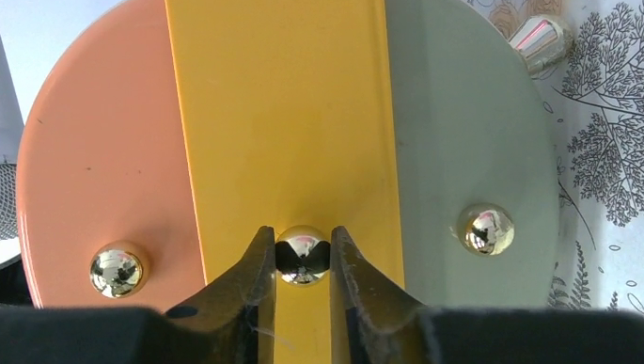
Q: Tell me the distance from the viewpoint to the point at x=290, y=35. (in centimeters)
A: ~14 centimetres.
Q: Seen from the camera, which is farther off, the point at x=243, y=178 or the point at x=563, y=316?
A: The point at x=243, y=178.
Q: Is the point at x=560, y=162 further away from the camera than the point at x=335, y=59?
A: Yes.
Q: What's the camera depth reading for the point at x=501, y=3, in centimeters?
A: ~24 centimetres.
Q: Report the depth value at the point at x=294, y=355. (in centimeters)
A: ~16 centimetres.
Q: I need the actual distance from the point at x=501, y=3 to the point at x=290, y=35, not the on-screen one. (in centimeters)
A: ~16 centimetres.
